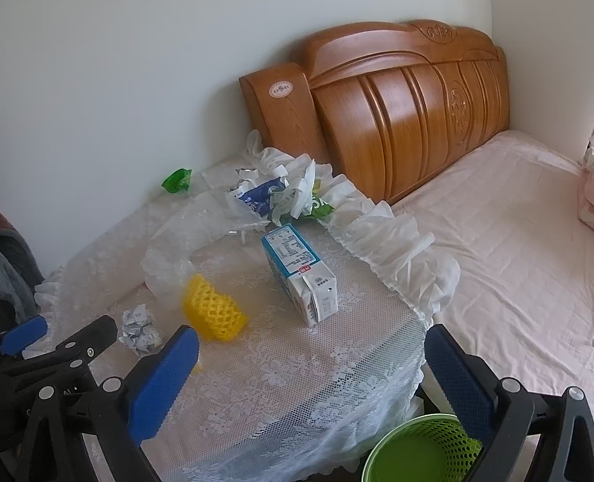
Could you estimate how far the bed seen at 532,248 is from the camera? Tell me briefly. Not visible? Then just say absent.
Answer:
Its depth is about 61.9cm.
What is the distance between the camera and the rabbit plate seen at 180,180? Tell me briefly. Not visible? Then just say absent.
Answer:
absent
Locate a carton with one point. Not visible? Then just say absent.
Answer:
300,271
